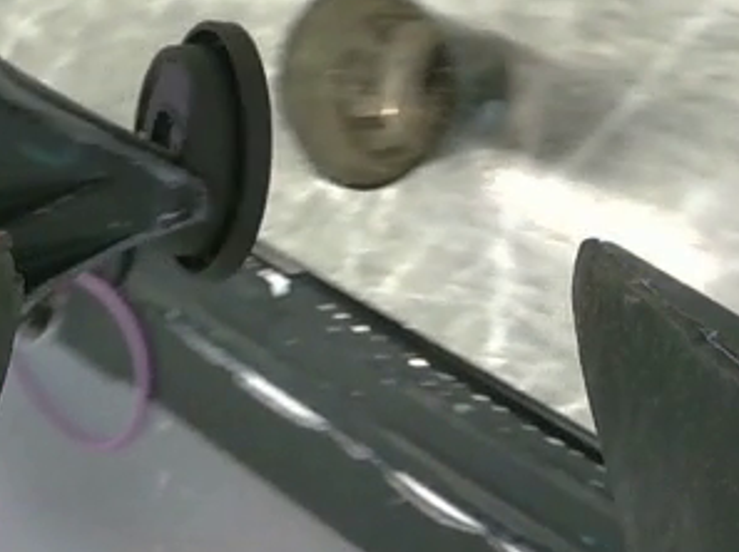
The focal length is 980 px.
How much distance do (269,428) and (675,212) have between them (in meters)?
0.27

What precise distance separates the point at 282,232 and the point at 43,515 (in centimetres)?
30.8

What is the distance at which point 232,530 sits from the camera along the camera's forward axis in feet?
2.01

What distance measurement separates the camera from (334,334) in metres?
0.55

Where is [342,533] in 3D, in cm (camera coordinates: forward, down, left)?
(56.5, 14.1, 1.6)

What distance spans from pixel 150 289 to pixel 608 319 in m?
0.52

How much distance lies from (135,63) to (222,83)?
32.8cm

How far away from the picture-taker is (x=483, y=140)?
1.589 feet

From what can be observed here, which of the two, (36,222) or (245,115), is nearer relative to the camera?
(36,222)

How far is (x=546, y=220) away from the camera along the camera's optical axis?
473 millimetres

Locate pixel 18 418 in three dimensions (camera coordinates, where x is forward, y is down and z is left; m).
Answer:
(0.718, 0.103, 0.255)

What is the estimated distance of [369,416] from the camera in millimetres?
543

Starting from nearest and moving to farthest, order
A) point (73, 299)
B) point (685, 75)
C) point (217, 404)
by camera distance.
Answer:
1. point (685, 75)
2. point (217, 404)
3. point (73, 299)

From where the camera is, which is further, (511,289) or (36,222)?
(511,289)

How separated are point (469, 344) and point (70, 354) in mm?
306

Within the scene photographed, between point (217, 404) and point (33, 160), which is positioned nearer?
point (33, 160)

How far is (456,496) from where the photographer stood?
0.52 m

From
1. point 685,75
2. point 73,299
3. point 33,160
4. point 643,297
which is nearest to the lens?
point 643,297

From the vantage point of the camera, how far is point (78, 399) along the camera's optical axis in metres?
0.68

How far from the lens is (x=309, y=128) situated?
43.5 cm

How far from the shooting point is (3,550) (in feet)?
2.46

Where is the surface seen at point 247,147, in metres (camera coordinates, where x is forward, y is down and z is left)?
(0.301, -0.040, 0.038)

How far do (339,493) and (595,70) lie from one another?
0.27m
